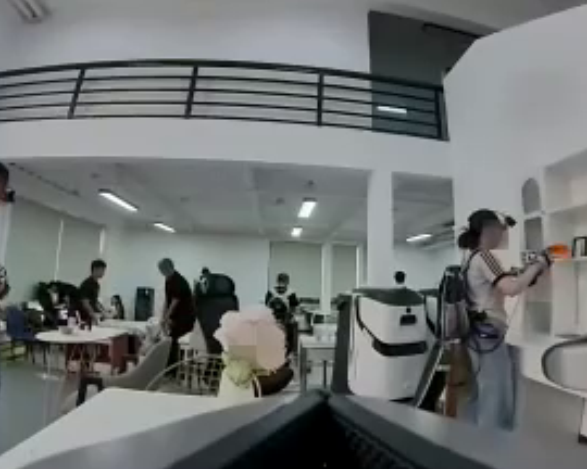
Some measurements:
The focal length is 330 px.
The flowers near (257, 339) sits 20.3 inches from the camera.
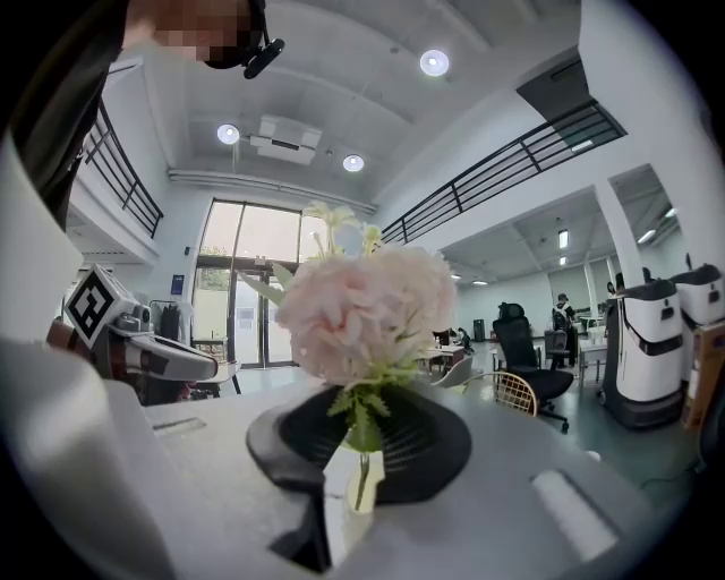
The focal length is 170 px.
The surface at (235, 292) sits 147.7 inches from the camera.
